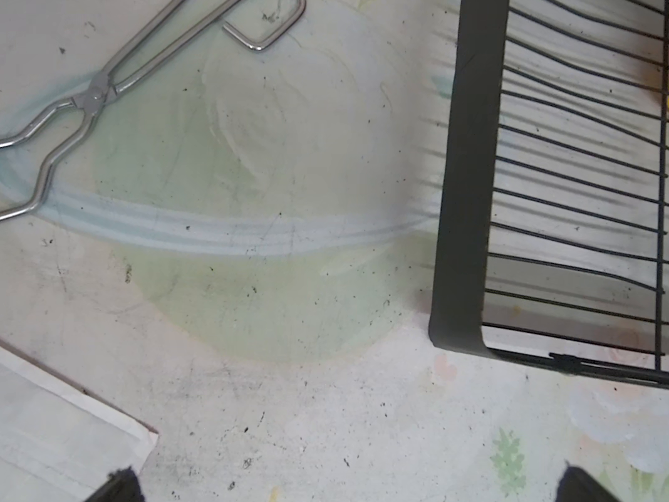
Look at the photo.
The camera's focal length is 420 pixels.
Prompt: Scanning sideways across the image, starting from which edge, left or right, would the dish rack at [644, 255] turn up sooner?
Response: right

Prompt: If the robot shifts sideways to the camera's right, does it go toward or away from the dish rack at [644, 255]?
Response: toward

